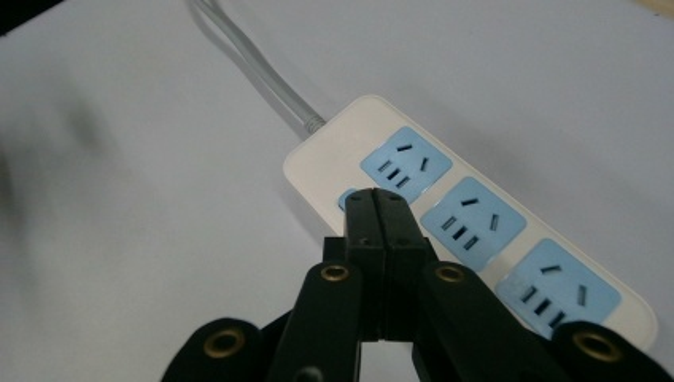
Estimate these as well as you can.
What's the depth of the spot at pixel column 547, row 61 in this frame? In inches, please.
8.4 in.
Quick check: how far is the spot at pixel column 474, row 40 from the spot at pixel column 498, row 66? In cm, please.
2.6 cm.
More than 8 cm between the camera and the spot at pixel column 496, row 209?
Yes.
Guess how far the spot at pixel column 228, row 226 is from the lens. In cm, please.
20.9 cm.
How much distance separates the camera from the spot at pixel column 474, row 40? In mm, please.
230 mm.
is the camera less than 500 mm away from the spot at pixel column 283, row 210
Yes.
